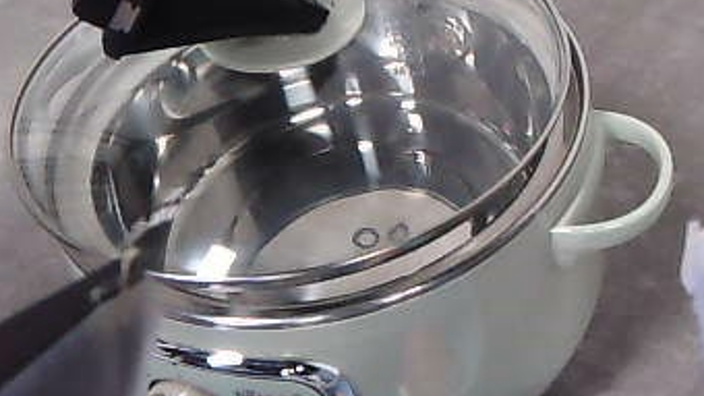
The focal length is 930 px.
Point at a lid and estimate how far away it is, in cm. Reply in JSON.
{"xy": [350, 150], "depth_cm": 52.8}
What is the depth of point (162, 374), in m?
0.352
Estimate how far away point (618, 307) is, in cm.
47.3
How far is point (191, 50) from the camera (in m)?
0.465
